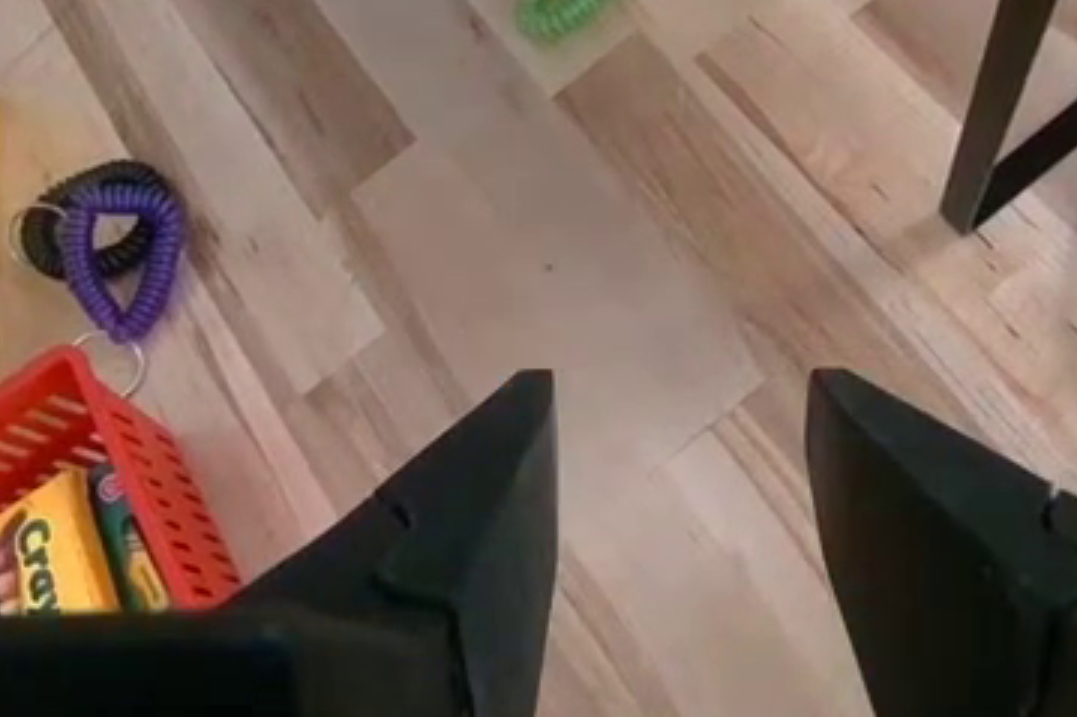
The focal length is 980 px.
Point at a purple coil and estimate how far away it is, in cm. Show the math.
Pixel: (139, 202)
Edges: (121, 184), (121, 343)
Apparent span = 343 - 184 = 159 px
True span: about 5.4 cm
Depth = focal length * true span / apparent span = 980 * 5.4 / 159 = 33.3 cm
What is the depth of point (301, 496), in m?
0.302
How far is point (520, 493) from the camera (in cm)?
7.6
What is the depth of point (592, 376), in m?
0.296
